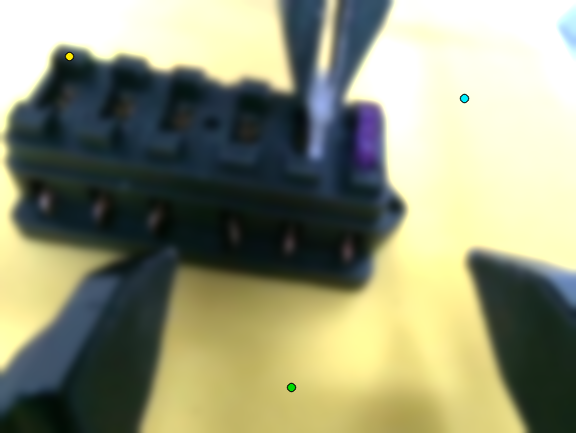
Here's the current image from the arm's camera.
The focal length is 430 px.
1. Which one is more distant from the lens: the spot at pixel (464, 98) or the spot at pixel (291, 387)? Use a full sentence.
Between the spot at pixel (464, 98) and the spot at pixel (291, 387), the more distant from the lens is the spot at pixel (464, 98).
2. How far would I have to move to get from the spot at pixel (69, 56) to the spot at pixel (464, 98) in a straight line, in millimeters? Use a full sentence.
The estimated distance from the spot at pixel (464, 98) to the spot at pixel (69, 56) is 144mm.
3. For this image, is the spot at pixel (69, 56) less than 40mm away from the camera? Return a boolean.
false
